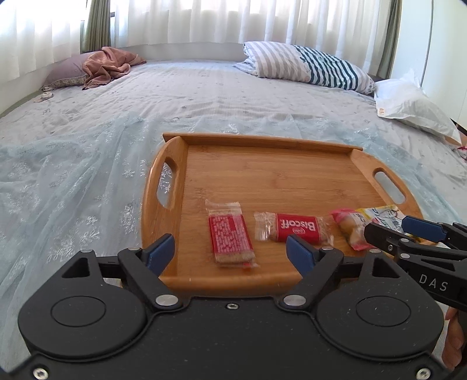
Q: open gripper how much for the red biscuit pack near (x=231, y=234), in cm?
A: 3.5
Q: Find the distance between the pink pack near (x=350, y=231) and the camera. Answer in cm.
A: 20.5
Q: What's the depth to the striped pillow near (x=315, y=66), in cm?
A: 106.6
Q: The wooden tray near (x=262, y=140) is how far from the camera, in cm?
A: 34.9
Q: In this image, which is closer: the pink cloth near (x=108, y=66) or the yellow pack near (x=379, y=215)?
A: yellow pack
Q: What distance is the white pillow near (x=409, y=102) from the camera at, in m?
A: 0.713
